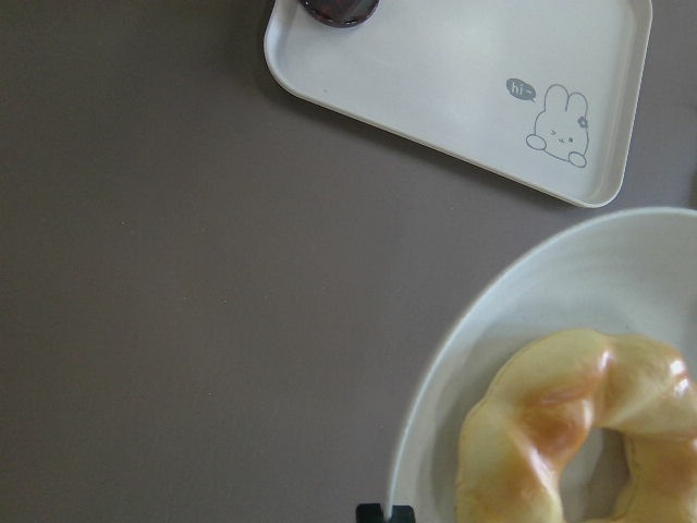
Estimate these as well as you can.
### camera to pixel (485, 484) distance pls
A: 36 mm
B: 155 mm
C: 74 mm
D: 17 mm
B

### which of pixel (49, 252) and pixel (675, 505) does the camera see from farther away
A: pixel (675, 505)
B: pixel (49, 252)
B

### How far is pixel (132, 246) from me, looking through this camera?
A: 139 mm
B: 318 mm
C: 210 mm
B

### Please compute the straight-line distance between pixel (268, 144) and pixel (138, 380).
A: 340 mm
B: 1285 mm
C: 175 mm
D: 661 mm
C

